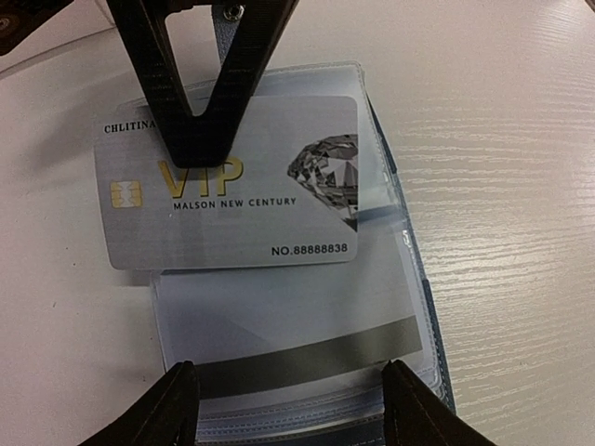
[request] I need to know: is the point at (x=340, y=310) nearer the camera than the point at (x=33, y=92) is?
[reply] yes
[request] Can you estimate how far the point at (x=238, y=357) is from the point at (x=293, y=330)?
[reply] 0.021 m
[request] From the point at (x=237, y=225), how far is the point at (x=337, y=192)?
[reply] 0.034 m
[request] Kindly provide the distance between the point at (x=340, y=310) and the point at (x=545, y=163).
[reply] 0.123 m
